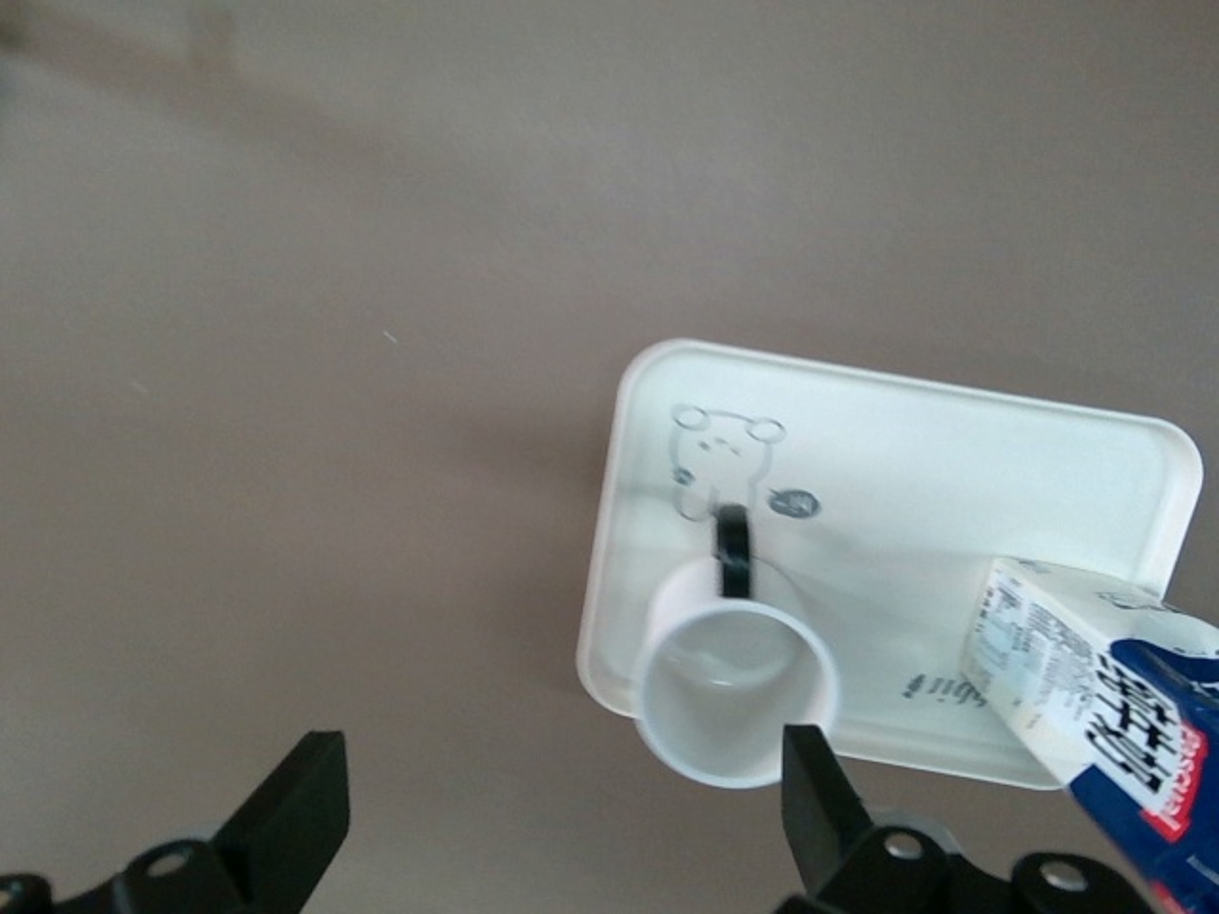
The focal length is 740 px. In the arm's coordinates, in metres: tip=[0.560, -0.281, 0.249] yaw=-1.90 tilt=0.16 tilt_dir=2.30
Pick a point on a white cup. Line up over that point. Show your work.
White cup: pixel (734, 667)
Where the gripper would land: (632, 473)
Gap right in the picture: about 0.057 m
Gap up in the picture: about -0.116 m
Picture right, in the arm's axes = (cos(yaw), sin(yaw)) = (cos(-1.90), sin(-1.90)) = (-0.323, -0.946)
Picture up, in the arm's axes = (-sin(yaw), cos(yaw)) = (0.946, -0.323)
Move = gap right * picture right + gap up * picture up = 0.057 * (-0.323, -0.946) + (-0.116) * (0.946, -0.323) = (-0.128, -0.016) m
Goal = tip + move = (0.560, -0.281) + (-0.128, -0.016) = (0.432, -0.297) m
Length of the move = sqrt((-0.128)^2 + (-0.016)^2) = 0.129 m
Already lined up (within 0.02 m)? 0.129 >= 0.02, so no
